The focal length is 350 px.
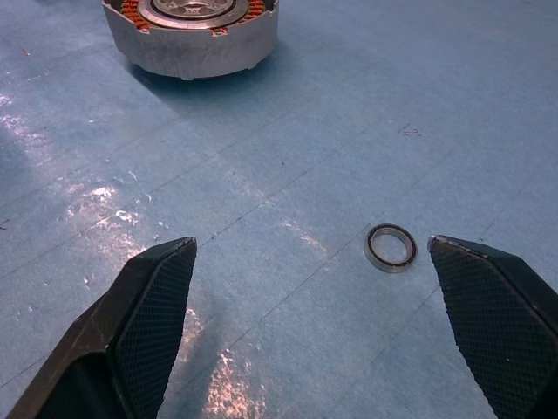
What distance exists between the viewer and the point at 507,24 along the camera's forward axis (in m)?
0.274

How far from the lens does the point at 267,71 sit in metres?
0.215

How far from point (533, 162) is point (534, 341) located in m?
0.157

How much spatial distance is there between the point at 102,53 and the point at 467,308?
23.9 cm

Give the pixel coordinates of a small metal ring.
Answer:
(390, 247)

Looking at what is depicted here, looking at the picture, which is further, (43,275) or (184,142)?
(184,142)

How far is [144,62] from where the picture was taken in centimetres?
19.0

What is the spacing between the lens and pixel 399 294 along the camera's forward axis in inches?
5.19

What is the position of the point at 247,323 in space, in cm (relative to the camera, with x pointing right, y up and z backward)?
(-0.9, -4.1, -12.2)

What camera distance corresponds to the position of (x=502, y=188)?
0.552 feet

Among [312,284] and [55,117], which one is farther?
[55,117]

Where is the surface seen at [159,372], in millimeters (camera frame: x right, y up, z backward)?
(-24, -35, -73)

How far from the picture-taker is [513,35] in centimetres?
26.4

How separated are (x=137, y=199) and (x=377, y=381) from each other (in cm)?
11.9

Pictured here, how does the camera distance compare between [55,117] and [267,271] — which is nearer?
[267,271]

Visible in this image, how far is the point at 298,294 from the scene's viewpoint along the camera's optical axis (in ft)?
0.425

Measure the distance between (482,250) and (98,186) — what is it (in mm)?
150

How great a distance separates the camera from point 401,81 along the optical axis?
21.7 centimetres
